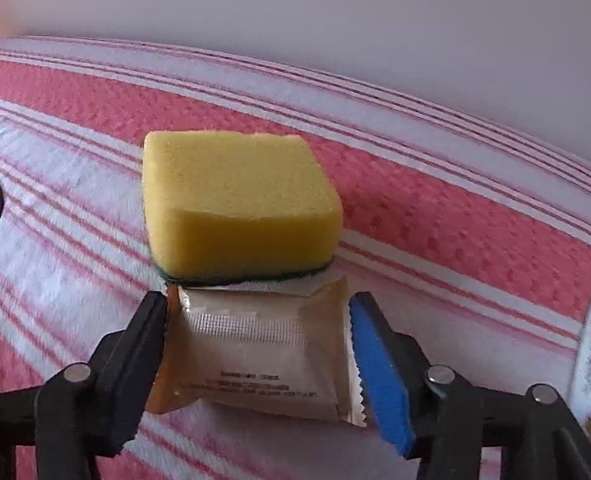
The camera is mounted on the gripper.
The spot at pixel 419,396 and the spot at pixel 574,146: how much farther off is the second one? about 0.224 m
What is the range offset of the spot at pixel 464,40 behind the spot at pixel 387,266? about 0.084 m
How far does the camera sit from the spot at pixel 406,16? about 0.274 m
The spot at pixel 423,269: less than 0.11 m from camera? Answer yes or no. no
Does the gap between the lens and the spot at pixel 547,230 exceed 0.09 m? Answer yes or no. yes
